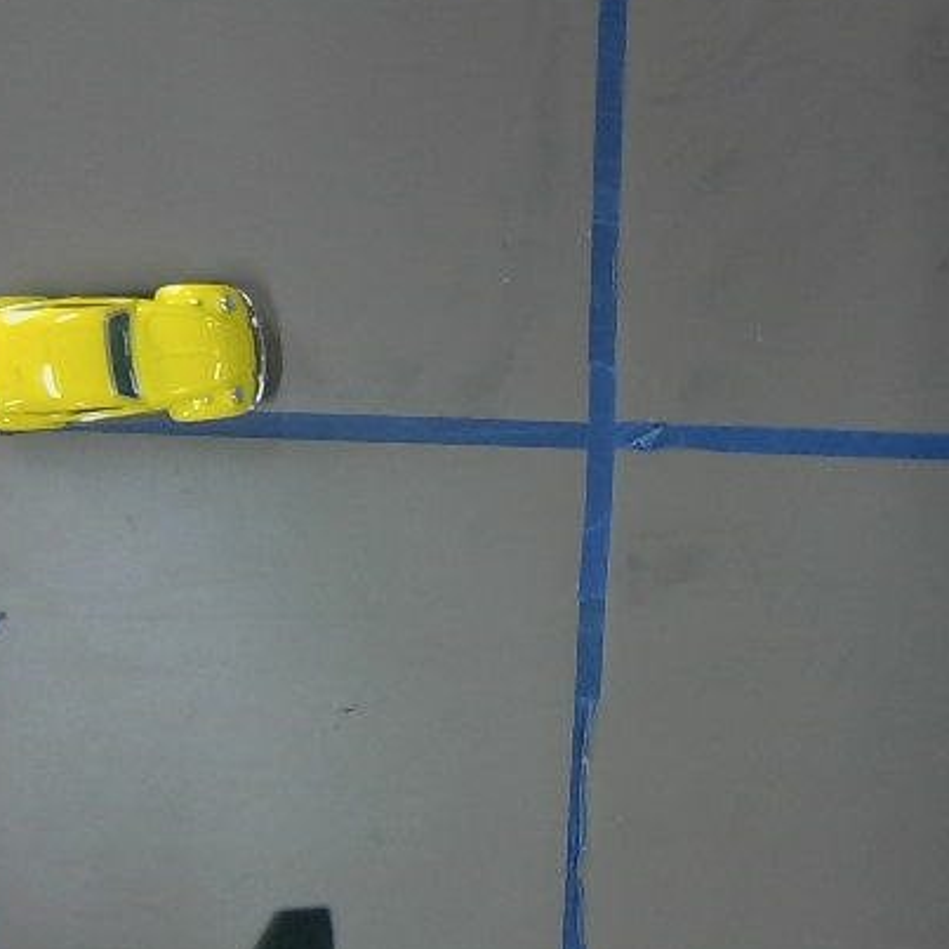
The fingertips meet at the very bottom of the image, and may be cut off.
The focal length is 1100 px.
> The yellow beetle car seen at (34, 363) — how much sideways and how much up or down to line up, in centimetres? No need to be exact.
left 20 cm, then up 9 cm
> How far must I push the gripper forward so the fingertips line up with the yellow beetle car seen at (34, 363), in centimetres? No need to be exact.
22 cm
